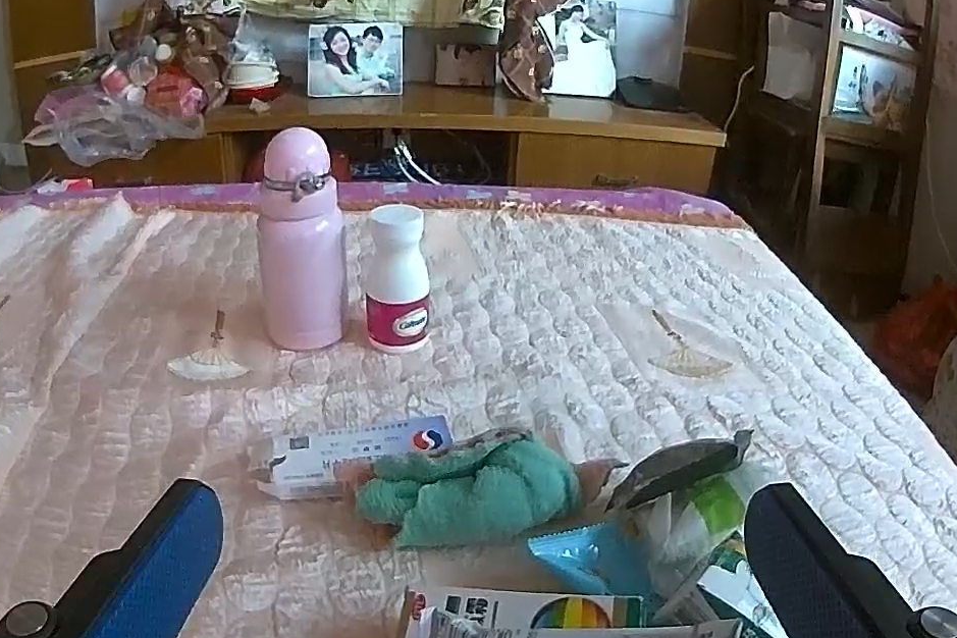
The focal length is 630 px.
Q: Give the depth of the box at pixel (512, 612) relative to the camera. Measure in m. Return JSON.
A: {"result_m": 0.242}
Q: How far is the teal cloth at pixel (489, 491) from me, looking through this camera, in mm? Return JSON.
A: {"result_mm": 313}
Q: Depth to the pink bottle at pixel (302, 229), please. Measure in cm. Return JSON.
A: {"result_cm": 43.2}
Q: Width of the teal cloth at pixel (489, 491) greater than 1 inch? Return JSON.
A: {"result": true}
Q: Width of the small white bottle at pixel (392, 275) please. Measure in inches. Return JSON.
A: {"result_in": 1.9}
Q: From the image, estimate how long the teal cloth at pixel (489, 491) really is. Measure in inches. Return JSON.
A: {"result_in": 4.7}
